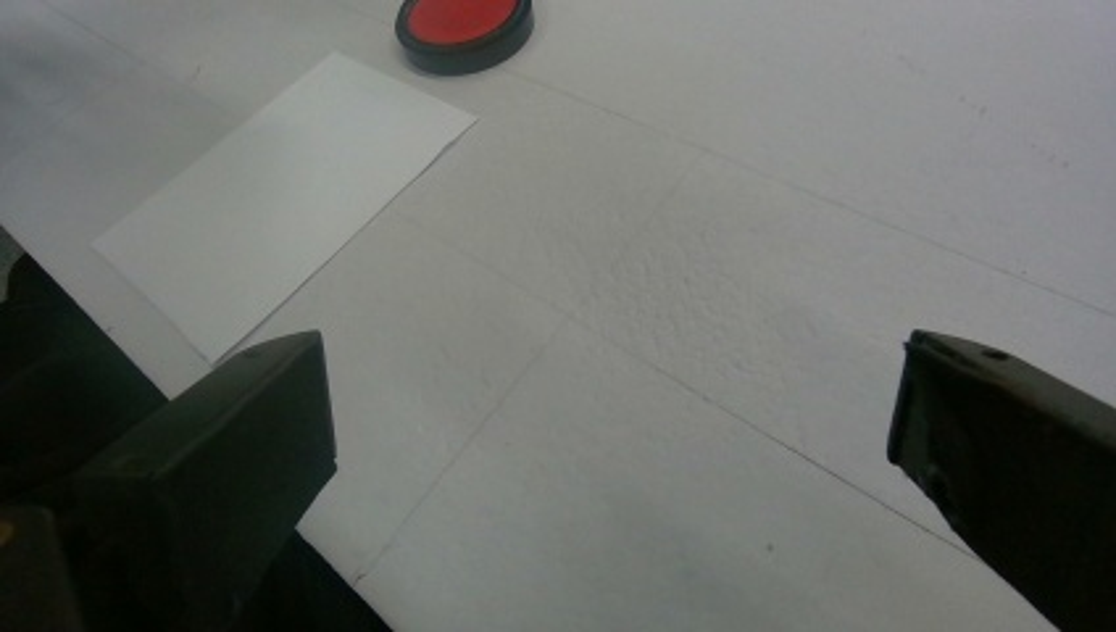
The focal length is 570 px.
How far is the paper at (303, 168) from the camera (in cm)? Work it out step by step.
Real size: about 14.7 cm
Endpoints: (154, 302), (399, 82)
Size in the image = sqrt((399 - 154)^2 + (302 - 82)^2) = 329 px
Distance from the camera = focal length * real size / size in the image = 570 * 14.7 / 329 = 25.5 cm
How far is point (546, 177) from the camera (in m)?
0.235
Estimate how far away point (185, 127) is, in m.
0.285
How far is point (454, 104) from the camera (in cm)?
26.6
